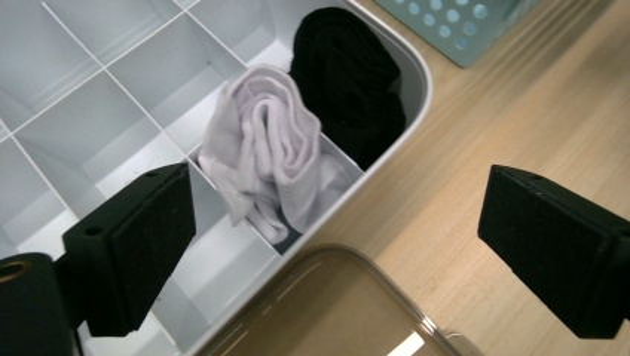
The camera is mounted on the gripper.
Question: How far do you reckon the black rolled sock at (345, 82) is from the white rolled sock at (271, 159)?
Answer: 5.3 cm.

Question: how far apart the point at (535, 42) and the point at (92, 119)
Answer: 34.0 cm.

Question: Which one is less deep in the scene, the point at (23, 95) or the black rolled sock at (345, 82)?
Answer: The black rolled sock at (345, 82).

